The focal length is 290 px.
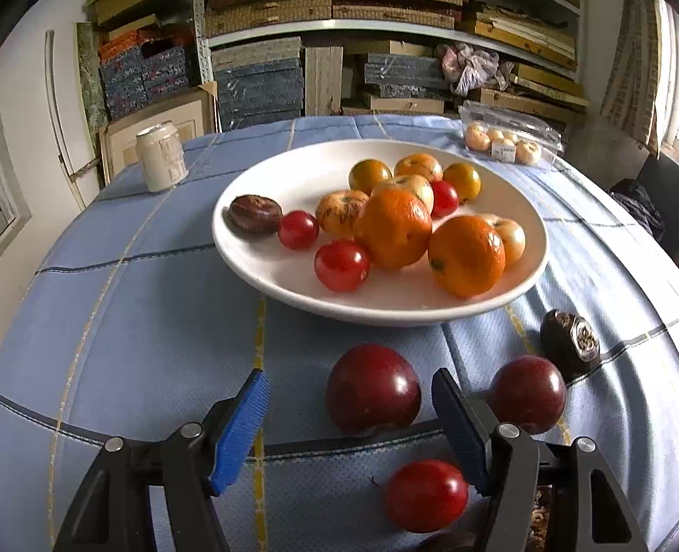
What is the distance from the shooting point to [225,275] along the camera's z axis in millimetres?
200

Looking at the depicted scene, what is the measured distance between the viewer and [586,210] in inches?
11.01

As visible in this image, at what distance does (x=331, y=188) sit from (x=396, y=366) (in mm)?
207

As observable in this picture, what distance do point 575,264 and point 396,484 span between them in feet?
0.804

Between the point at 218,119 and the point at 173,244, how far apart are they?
1.162m

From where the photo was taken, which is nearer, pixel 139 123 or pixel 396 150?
pixel 396 150

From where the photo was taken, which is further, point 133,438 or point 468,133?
point 468,133

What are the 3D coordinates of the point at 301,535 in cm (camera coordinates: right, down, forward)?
(-1.7, 10.7, 8.3)

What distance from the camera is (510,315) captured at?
164mm

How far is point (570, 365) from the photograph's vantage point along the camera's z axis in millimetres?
119

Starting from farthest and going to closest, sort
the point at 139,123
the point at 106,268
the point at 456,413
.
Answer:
the point at 139,123 → the point at 106,268 → the point at 456,413

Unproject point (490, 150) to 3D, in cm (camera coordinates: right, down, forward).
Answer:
(23.6, -20.5, 38.4)

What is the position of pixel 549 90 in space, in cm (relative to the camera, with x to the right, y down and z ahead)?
(100.7, -94.8, 91.3)

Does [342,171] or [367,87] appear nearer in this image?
[342,171]

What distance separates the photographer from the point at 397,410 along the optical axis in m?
0.101

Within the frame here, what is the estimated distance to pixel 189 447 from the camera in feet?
0.203

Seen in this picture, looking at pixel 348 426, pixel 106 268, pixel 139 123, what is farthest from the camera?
pixel 139 123

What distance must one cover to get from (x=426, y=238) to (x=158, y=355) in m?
0.179

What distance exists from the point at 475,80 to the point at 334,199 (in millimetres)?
1246

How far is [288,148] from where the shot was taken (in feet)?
1.311

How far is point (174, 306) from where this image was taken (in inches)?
7.07

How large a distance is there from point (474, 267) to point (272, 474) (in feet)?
0.460

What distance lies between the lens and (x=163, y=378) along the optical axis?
139 millimetres
